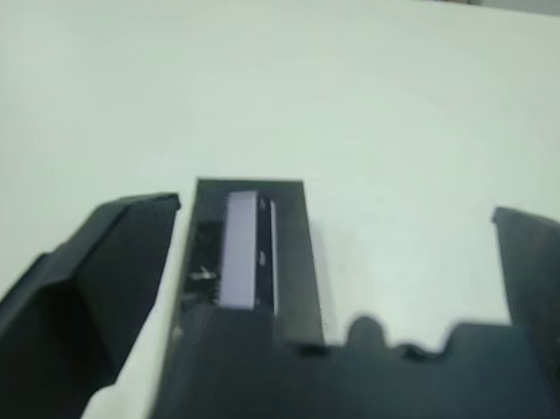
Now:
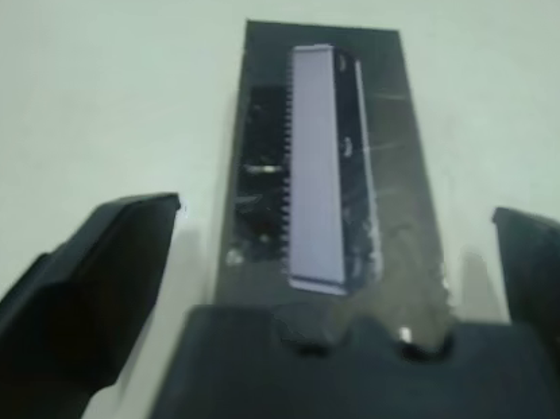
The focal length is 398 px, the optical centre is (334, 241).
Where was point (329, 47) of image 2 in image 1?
[254, 193]
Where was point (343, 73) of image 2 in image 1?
[262, 210]
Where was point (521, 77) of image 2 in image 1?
[395, 204]
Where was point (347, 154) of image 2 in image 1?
[261, 262]
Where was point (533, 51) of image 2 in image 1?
[405, 186]
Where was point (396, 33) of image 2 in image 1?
[301, 182]
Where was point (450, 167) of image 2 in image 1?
[341, 268]
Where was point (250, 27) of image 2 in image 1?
[199, 183]
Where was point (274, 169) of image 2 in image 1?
[210, 275]
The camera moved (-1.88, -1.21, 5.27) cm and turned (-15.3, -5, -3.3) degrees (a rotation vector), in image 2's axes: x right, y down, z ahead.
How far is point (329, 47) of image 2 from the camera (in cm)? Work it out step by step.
In image 1: (254, 193)
Lens distortion: small
Without the rotation = (254, 193) rotated by (15.3, 5, 3.3) degrees = (292, 76)
Disparity in x = 292 - 329 = -37 px
Pixels from centre = 292 - 334 = -42 px
Depth = (focal length * move right - pixels from centre * move ahead) / disparity = (398 * (-1.88) - (-42) * 5.27) / (-37) = (-748.24 - (-221.34)) / (-37) = -526.9 / (-37) = 14.2 cm
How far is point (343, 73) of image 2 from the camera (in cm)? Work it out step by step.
In image 1: (262, 210)
Lens distortion: small
Without the rotation = (262, 210) rotated by (15.3, 5, 3.3) degrees = (300, 96)
Disparity in x = 300 - 343 = -43 px
Pixels from centre = 300 - 334 = -34 px
Depth = (focal length * move right - pixels from centre * move ahead) / disparity = (398 * (-1.88) - (-34) * 5.27) / (-43) = (-748.24 - (-179.18)) / (-43) = -569.06 / (-43) = 13.2 cm
